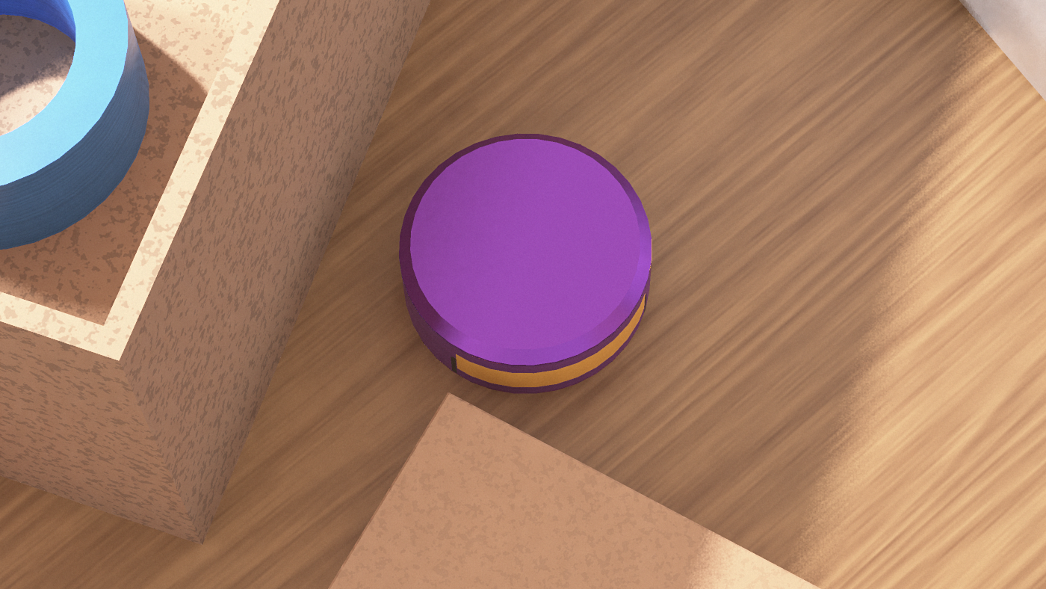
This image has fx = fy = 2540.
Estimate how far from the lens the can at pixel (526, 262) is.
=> About 84.4 centimetres.
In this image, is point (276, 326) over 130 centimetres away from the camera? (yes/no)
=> No.
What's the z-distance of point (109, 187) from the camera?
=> About 88.8 centimetres.
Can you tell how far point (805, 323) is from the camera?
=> About 87.2 centimetres.
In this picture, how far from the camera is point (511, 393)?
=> About 86.4 centimetres.
